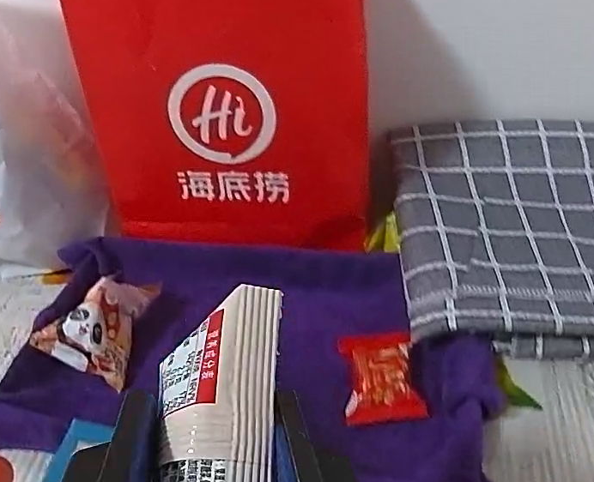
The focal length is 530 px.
A string stretched from the spot at column 423, row 124 to the spot at column 33, row 238 would measure 392 millimeters.
In camera coordinates, the spot at column 214, row 347 has a depth of 115 millimeters.
The straight-line distance between the spot at column 23, row 439 and the spot at column 203, row 124 is 274 millimeters.
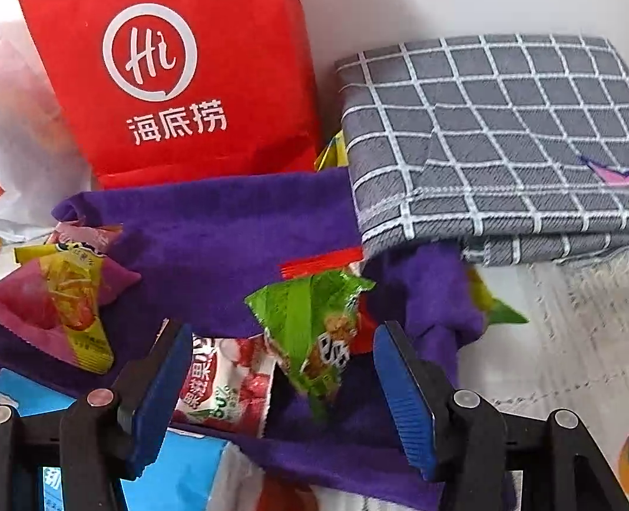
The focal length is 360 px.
A string stretched from the spot at column 56, row 244 to the spot at column 95, row 286 would measure 43 millimeters.
In camera coordinates, the spot at column 380, row 269 has a depth of 225 millimeters.
The straight-line distance between the spot at column 380, row 269 and the spot at column 201, row 399 is 130 millimeters.
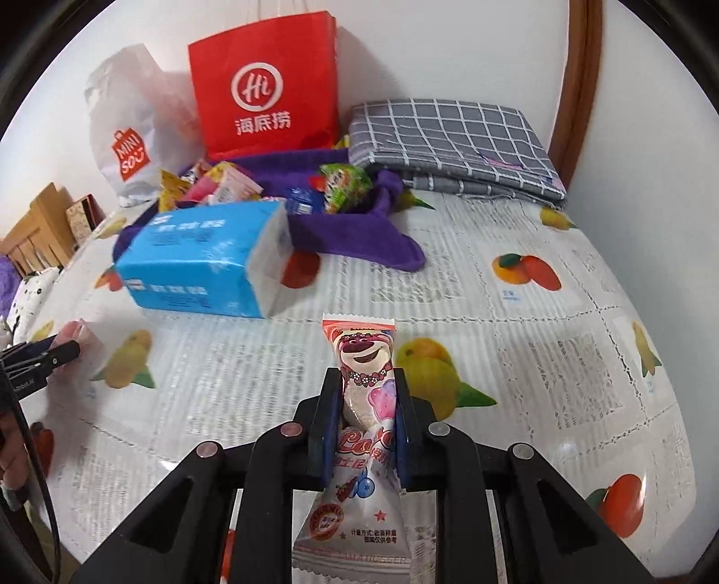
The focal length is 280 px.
A string stretched from the spot at column 224, row 97 to the spot at column 459, row 249 would measure 418 millimeters.
In camera coordinates, the spot at column 361, row 511 has a depth of 69 millimeters.
The straight-line distance between the spot at column 329, row 365 and the spot at column 227, row 271 is 95 millimeters.
